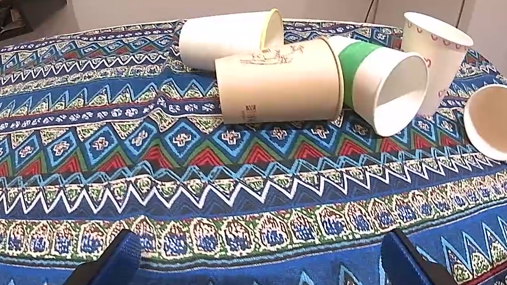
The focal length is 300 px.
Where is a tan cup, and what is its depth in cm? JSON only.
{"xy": [290, 82], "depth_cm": 20.2}
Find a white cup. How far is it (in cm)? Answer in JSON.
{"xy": [207, 39], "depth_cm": 26.1}
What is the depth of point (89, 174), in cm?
18.3
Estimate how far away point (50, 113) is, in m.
0.234
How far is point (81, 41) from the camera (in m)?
0.360
